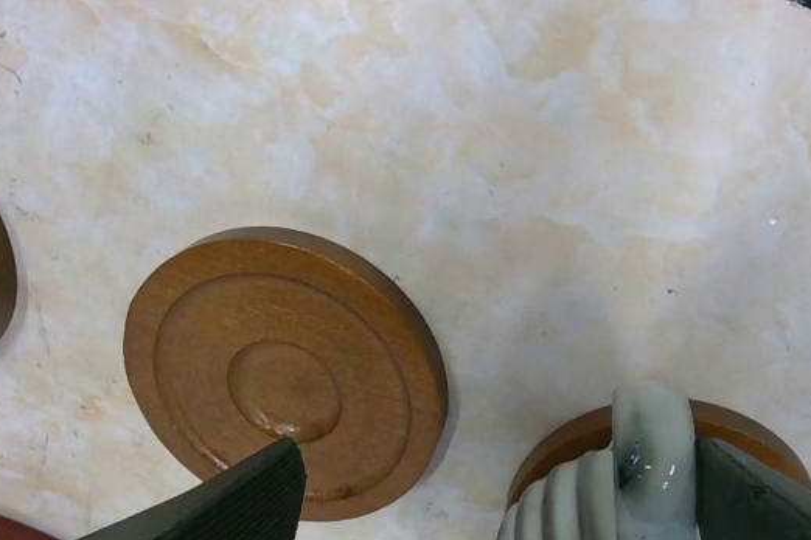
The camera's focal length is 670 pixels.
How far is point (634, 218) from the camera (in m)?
0.189
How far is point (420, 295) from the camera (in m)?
0.210
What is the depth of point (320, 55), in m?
0.179
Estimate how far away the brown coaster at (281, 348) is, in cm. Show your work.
True span ≈ 10.8 cm
Edges: (130, 304), (442, 430)
Span in pixels = √((442 - 130)² + (430 - 304)²) = 336 px
Depth = focal length · true span / span in pixels = 670 · 10.8 / 336 = 21.5 cm
